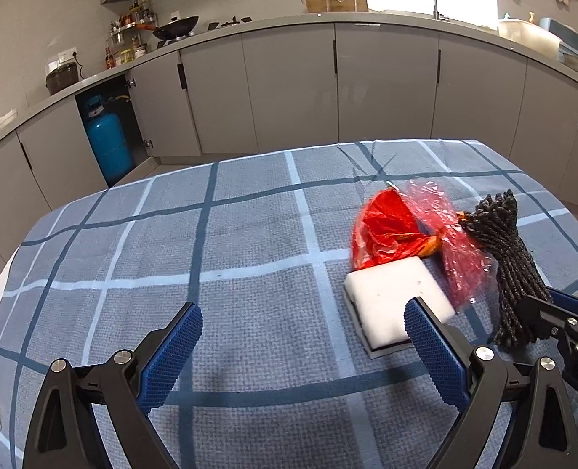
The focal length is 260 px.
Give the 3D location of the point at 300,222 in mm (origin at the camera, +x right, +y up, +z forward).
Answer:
(11, 11, 239)

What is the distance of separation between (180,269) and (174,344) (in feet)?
0.475

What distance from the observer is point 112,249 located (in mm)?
246

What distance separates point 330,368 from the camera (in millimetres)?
140

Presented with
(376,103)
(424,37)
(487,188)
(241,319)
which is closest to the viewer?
(241,319)

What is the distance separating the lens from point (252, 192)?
290 millimetres

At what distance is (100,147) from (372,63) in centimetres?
156.0

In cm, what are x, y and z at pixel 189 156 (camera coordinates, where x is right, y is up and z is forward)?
(-61.8, 47.7, 147.8)

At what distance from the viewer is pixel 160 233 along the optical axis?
25.7 centimetres

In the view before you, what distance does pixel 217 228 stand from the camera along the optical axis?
0.829ft

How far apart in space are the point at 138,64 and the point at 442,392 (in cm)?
176.3

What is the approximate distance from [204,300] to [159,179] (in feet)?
0.796

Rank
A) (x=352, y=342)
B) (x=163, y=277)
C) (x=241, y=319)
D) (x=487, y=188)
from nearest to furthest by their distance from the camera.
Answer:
(x=352, y=342) < (x=241, y=319) < (x=163, y=277) < (x=487, y=188)

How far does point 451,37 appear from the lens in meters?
0.631

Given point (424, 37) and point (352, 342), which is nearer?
point (352, 342)

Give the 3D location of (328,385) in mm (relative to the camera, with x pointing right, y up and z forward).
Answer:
(22, -89, 132)

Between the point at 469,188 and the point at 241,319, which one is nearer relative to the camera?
the point at 241,319

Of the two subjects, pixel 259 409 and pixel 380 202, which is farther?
pixel 380 202

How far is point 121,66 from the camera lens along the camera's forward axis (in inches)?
42.20

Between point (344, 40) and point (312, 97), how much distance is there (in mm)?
304

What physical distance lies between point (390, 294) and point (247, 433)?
119 mm

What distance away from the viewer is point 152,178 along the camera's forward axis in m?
0.358

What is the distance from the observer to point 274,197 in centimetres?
27.5
